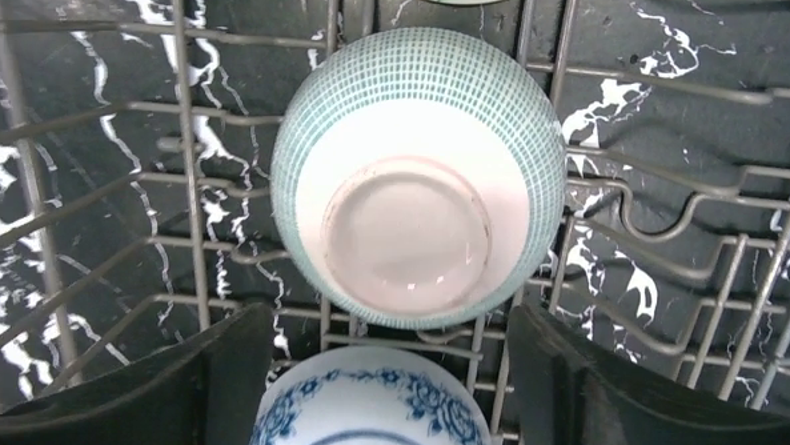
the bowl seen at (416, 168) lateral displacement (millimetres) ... right: 8
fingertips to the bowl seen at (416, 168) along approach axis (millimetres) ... 28
